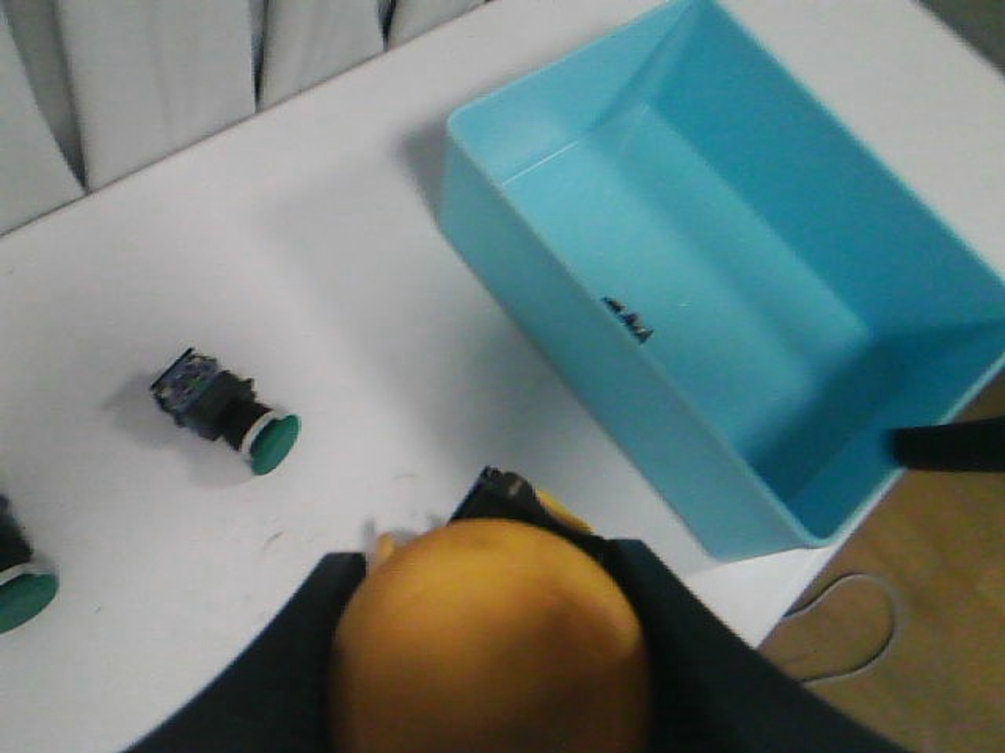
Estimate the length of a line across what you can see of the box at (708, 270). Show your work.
Real span: about 25.6 cm
Opposite edges: (573, 386), (860, 142)
Span in the image = sqrt((860 - 573)^2 + (386 - 142)^2) = 377 px
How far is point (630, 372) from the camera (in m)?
0.45
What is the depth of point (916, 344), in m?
0.56
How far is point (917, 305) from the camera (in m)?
0.55
